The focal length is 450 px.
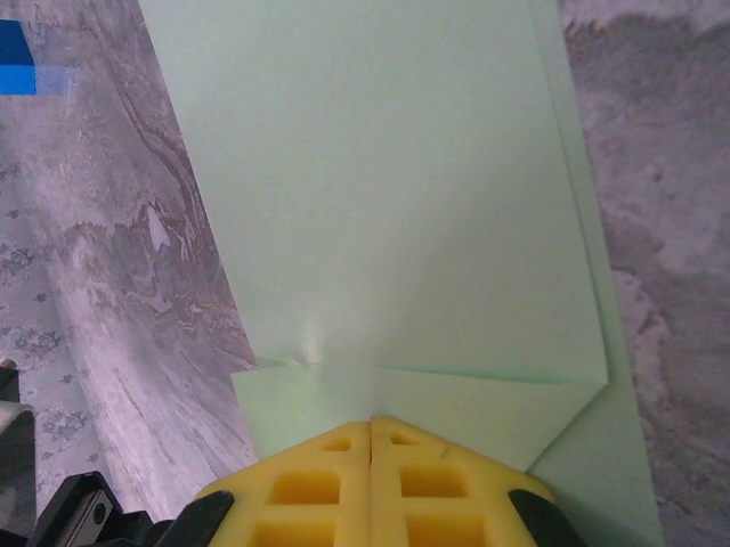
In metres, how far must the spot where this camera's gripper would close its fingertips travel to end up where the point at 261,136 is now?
0.071

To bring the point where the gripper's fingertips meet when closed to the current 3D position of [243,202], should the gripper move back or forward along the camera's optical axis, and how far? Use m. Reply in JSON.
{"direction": "forward", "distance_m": 0.020}

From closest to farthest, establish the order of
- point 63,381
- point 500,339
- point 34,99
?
point 500,339 < point 34,99 < point 63,381

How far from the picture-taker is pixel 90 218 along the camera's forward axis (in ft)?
0.875

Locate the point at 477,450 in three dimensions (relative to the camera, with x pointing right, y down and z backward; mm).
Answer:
(19, 30, -75)

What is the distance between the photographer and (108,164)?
0.204m

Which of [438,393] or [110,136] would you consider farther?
[110,136]

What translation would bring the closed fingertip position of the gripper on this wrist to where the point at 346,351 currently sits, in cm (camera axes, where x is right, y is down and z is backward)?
(-0.5, -1.9, -0.3)

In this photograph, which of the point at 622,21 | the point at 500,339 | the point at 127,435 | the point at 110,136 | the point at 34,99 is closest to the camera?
the point at 622,21

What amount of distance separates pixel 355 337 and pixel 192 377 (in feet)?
0.414

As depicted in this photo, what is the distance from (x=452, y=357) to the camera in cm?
7.4

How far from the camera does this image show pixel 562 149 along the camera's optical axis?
0.170 ft

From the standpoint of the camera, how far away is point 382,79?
0.227ft

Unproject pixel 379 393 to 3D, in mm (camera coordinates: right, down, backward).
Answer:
(3, 24, -91)

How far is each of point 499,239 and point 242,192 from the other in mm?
73

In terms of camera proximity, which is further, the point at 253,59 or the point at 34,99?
the point at 34,99

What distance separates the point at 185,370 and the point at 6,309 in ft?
1.740

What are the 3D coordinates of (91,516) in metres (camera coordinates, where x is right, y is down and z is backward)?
(-0.087, 0.077, -0.139)

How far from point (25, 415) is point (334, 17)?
9.8 centimetres

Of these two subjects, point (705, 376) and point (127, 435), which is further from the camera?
point (127, 435)

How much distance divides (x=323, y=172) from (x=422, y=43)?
0.032m

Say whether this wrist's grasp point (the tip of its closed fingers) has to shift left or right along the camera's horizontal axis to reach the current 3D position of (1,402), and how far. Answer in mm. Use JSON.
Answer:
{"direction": "left", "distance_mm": 72}

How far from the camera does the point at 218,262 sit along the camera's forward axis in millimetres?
137

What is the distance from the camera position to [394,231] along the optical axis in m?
0.076

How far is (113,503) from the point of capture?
15.0cm

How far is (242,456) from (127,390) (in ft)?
0.677

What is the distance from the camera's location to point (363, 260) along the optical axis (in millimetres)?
84
